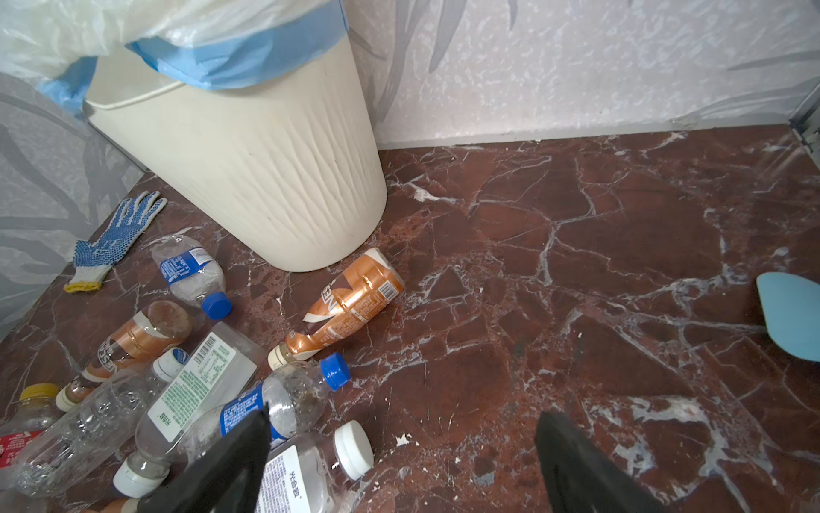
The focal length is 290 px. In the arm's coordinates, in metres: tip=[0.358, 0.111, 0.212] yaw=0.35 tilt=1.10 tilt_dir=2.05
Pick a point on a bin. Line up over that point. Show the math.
Bin: at (266, 152)
Where the gripper would land: (452, 457)
Error right in the picture ≈ -0.119 m
Error up in the picture ≈ 0.201 m
Picture right, in the arm's axes = (cos(yaw), sin(yaw)) = (cos(0.35), sin(0.35)) = (0.939, 0.343)
Picture up, in the arm's axes = (-sin(yaw), cos(yaw)) = (-0.343, 0.939)
Move = error right × picture right + error up × picture up = -0.119 × (0.939, 0.343) + 0.201 × (-0.343, 0.939) = (-0.181, 0.148) m
Goal = tip + move = (0.358, 0.111) + (-0.181, 0.148) = (0.177, 0.259) m
Length of the move = √((-0.181)² + 0.148²) = 0.234 m
Lined up already (within 0.02 m)? 0.234 ≥ 0.02, so no
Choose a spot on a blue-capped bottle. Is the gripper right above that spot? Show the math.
Blue-capped bottle: at (189, 268)
Where the gripper would land: (452, 457)
Error right in the picture ≈ -0.338 m
Error up in the picture ≈ 0.215 m
Picture right, in the arm's axes = (cos(yaw), sin(yaw)) = (cos(0.35), sin(0.35)) = (0.939, 0.343)
Picture up, in the arm's axes = (-sin(yaw), cos(yaw)) = (-0.343, 0.939)
Move = error right × picture right + error up × picture up = -0.338 × (0.939, 0.343) + 0.215 × (-0.343, 0.939) = (-0.391, 0.086) m
Goal = tip + move = (0.358, 0.111) + (-0.391, 0.086) = (-0.033, 0.197) m
Length of the move = √((-0.391)² + 0.086²) = 0.400 m
Lined up (within 0.02 m)? 0.400 ≥ 0.02, so no
